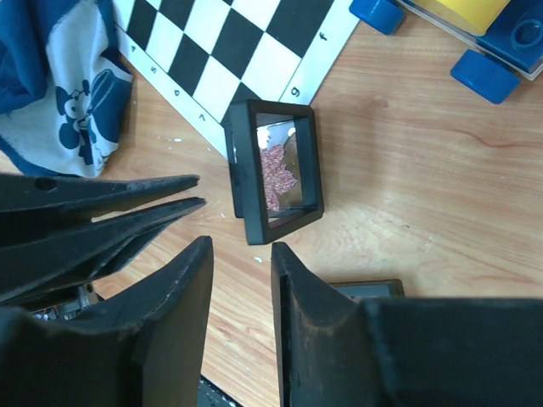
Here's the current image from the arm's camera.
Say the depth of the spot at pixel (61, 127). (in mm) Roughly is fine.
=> It's about 348 millimeters away.
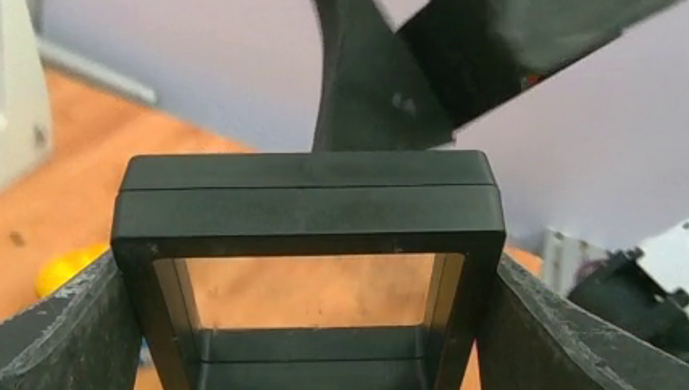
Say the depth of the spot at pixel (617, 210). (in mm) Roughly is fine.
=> It's about 805 millimeters away.
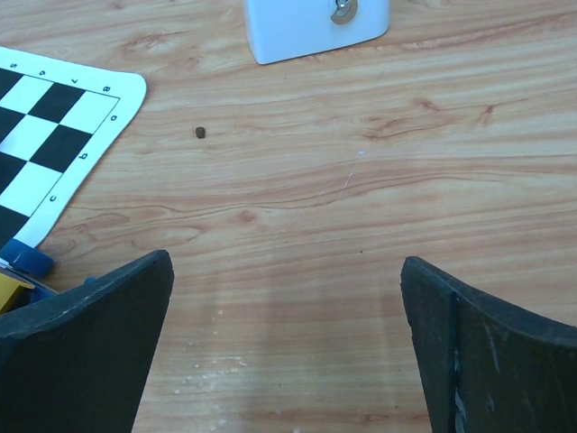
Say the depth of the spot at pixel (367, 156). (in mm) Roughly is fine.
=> It's about 246 millimeters away.
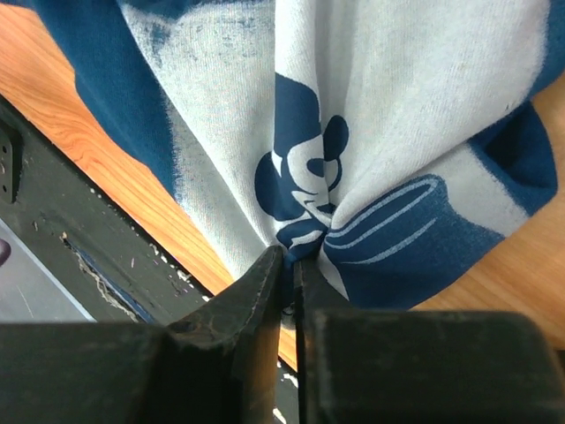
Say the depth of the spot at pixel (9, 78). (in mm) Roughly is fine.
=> It's about 296 millimeters away.
